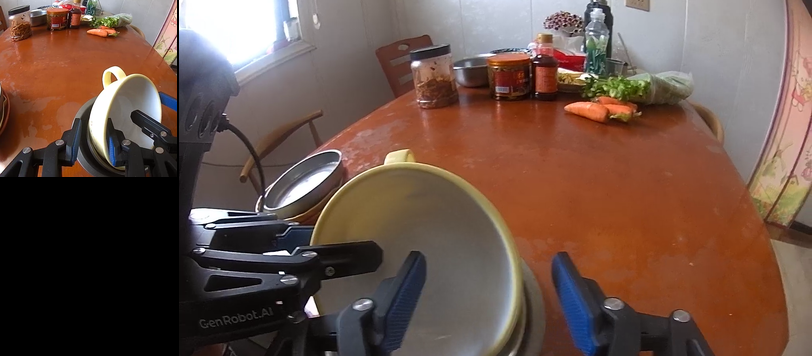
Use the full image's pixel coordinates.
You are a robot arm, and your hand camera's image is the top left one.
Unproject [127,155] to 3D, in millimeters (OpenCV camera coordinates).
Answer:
(27, 47, 63)

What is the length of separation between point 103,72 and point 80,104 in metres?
0.118

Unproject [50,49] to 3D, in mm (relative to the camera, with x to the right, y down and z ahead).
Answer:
(-127, -129, 332)

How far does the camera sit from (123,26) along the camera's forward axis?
25.82 inches

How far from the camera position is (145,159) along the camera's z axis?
0.191 feet

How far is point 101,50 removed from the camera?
14.49 inches

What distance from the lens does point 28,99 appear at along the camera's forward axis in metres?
0.206

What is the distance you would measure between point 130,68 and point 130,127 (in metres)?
0.228

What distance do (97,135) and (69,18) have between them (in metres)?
0.511

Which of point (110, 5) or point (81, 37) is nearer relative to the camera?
point (81, 37)

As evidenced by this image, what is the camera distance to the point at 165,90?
29.6cm

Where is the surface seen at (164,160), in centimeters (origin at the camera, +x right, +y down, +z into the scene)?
(5.0, 4.7, 4.7)

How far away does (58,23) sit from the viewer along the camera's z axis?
1.356 ft

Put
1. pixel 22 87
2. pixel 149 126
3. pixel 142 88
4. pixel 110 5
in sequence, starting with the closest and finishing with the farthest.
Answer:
pixel 149 126
pixel 142 88
pixel 22 87
pixel 110 5

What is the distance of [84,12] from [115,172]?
0.820 meters

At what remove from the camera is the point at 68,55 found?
32.2 cm

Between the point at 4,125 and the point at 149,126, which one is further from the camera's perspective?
the point at 4,125

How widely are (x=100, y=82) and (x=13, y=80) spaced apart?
219mm

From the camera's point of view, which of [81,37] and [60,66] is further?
[81,37]

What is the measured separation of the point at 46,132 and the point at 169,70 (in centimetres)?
52.4

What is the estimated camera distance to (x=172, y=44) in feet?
4.898

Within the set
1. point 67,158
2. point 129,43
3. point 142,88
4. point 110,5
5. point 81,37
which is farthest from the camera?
point 110,5

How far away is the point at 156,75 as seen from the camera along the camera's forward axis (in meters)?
0.342
